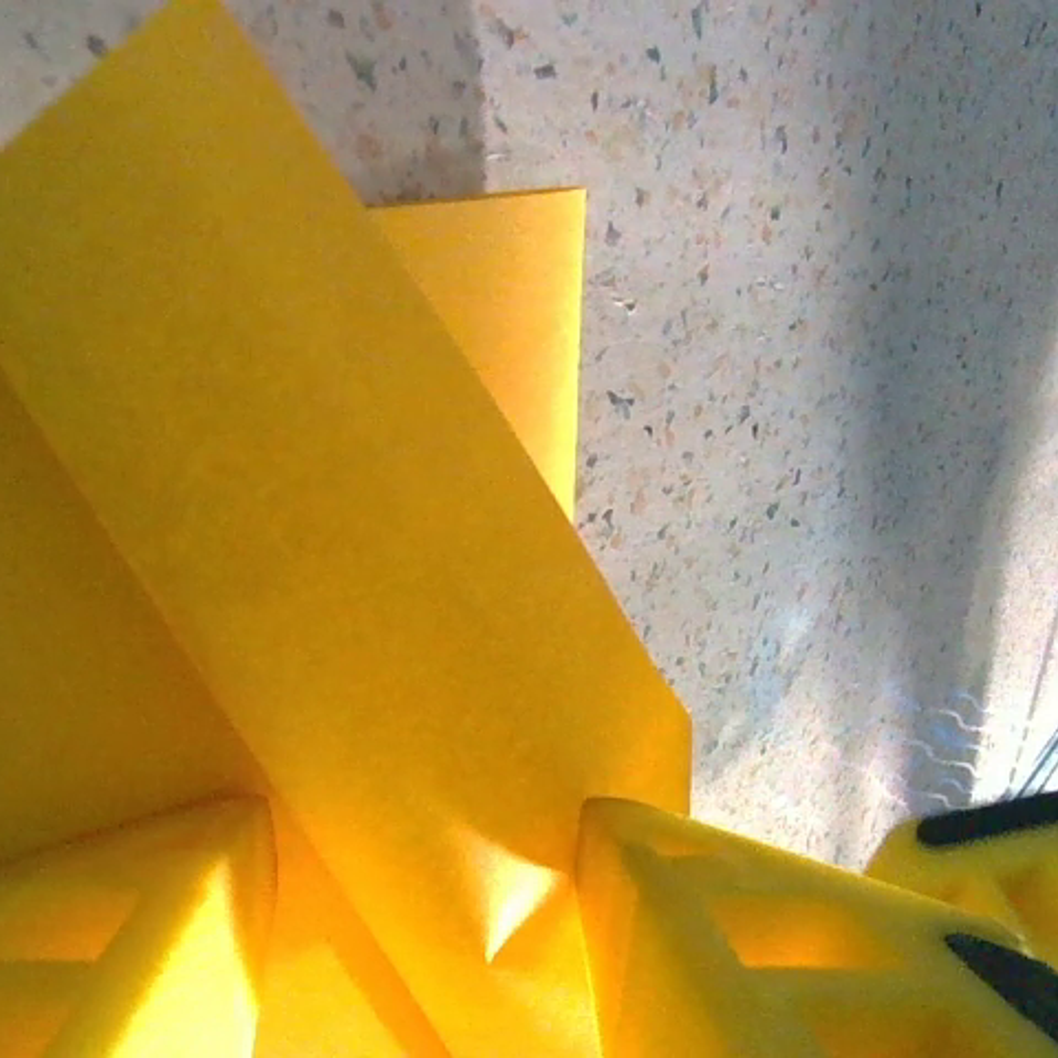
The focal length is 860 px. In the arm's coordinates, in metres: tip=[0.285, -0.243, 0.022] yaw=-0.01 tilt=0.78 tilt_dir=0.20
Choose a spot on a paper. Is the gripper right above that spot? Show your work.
Paper: pixel (256, 552)
Spot straight below the gripper: (421, 843)
Error right in the image ≈ -0.018 m
Error up in the image ≈ 0.038 m
Image right, in the arm's axes = (cos(yaw), sin(yaw)) = (cos(-0.01), sin(-0.01)) = (1.000, -0.010)
Image up, in the arm's axes = (-sin(yaw), cos(yaw)) = (0.010, 1.000)
Move = error right × image right + error up × image up = -0.018 × (1.000, -0.010) + 0.038 × (0.010, 1.000) = (-0.018, 0.038) m
Goal = tip + move = (0.285, -0.243) + (-0.018, 0.038) = (0.267, -0.205) m
Distance to move = √((-0.018)² + 0.038²) = 0.042 m
Lined up (within 0.02 m)? 0.042 ≥ 0.02, so no
